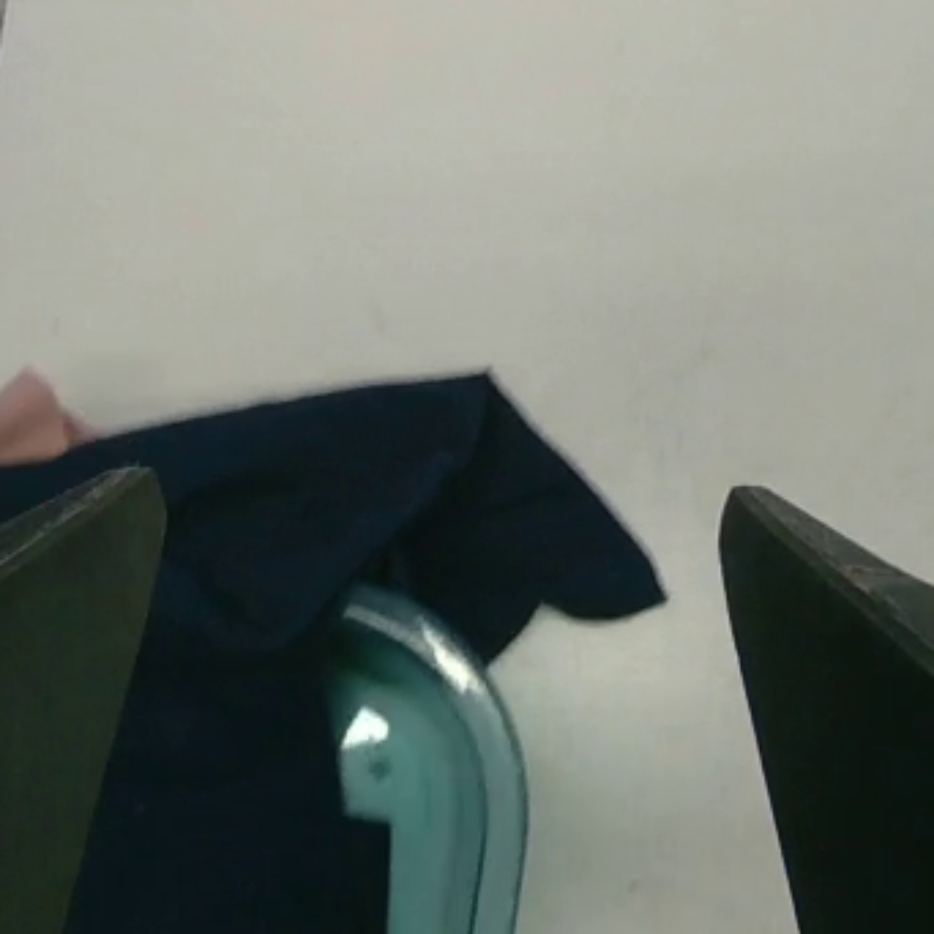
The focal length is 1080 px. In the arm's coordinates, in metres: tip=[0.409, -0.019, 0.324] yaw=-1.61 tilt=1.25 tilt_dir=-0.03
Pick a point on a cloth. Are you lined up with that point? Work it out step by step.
Cloth: pixel (233, 888)
Going straight down, the gripper lands at: (483, 673)
Error right in the picture ~ -0.094 m
Error up in the picture ~ -0.072 m
Picture right, in the arm's axes = (cos(yaw), sin(yaw)) = (cos(-1.61), sin(-1.61)) = (-0.039, -0.999)
Picture up, in the arm's axes = (-sin(yaw), cos(yaw)) = (0.999, -0.039)
Move = error right * picture right + error up * picture up = -0.094 * (-0.039, -0.999) + (-0.072) * (0.999, -0.039) = (-0.068, 0.097) m
Goal = tip + move = (0.409, -0.019) + (-0.068, 0.097) = (0.341, 0.078) m
Length of the move = sqrt((-0.068)**2 + 0.097**2) = 0.118 m
Lined up (within 0.02 m)? 0.118 >= 0.02, so no
